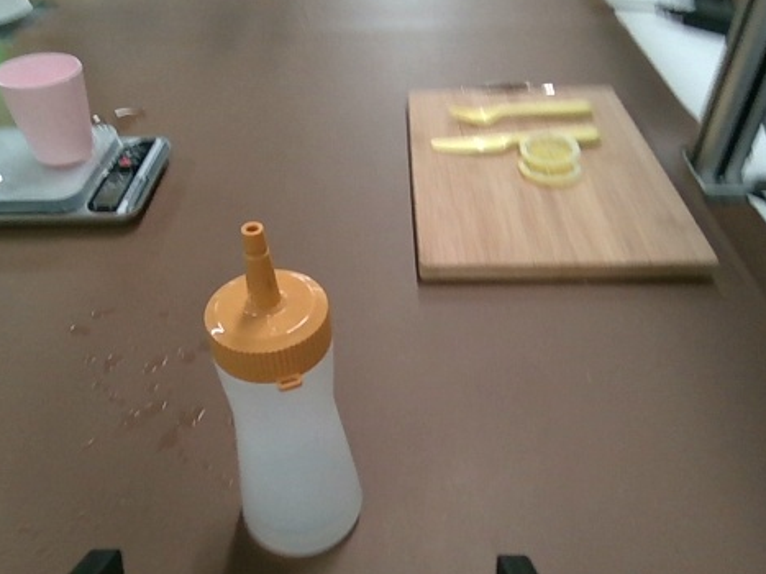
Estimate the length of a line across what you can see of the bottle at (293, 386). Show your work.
True span ≈ 4.9 cm
Endpoints: (228, 400), (334, 378)
Span in the image = √((334 - 228)² + (400 - 378)²) = 108 px
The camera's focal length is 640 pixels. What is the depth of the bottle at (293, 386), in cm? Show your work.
Distance = focal length × true span / span in the image = 640 × 4.9 / 108 = 29.0 cm
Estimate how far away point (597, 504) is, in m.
0.376
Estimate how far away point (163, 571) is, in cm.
35.7
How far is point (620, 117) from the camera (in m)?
0.681
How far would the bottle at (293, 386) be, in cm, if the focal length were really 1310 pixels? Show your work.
Distance = focal length × true span / span in the image = 1310 × 4.9 / 108 = 59.4 cm
